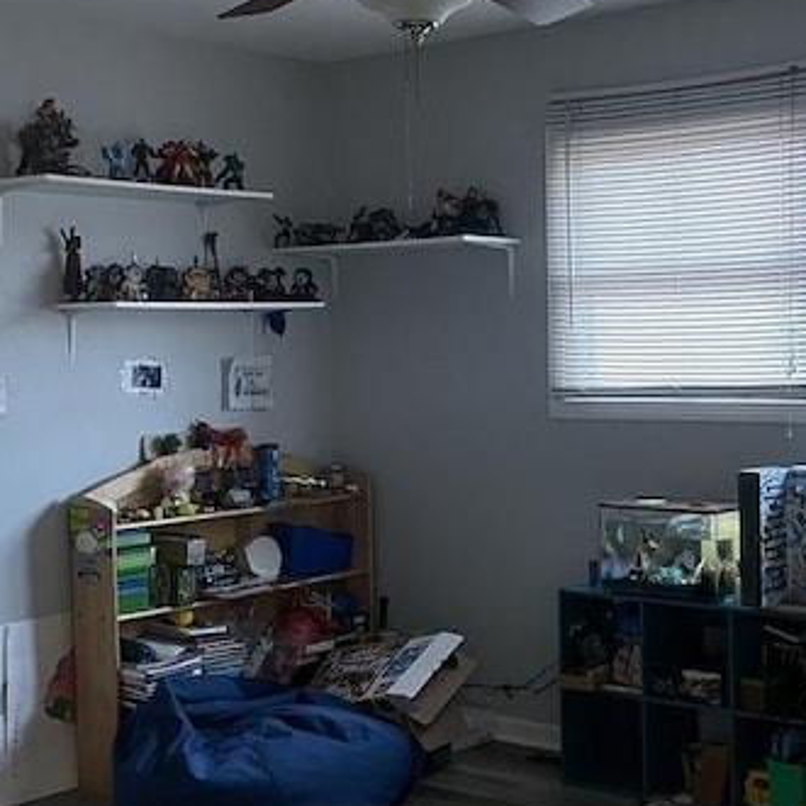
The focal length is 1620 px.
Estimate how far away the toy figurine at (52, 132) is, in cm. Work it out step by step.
Endpoints: (48, 97), (48, 176)
Real size ≈ 24.5 cm
Size in the image = 176 − 97 = 79 px
Distance = focal length × real size ÷ size in the image = 1620 × 24.5 ÷ 79 = 502.4 cm
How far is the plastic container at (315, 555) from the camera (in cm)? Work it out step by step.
Endpoints: (270, 537), (353, 537)
Real size ≈ 29.8 cm
Size in the image = 353 − 270 = 83 px
Distance = focal length × real size ÷ size in the image = 1620 × 29.8 ÷ 83 = 581.6 cm
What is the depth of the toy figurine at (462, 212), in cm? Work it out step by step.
Endpoints: (408, 230), (503, 227)
Real size ≈ 33.4 cm
Size in the image = √((503 − 408)² + (230 − 227)²) = 95 px
Distance = focal length × real size ÷ size in the image = 1620 × 33.4 ÷ 95 = 569.6 cm
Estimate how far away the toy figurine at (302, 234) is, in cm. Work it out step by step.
Endpoints: (274, 233), (340, 233)
Real size ≈ 24.5 cm
Size in the image = 340 − 274 = 66 px
Distance = focal length × real size ÷ size in the image = 1620 × 24.5 ÷ 66 = 601.4 cm
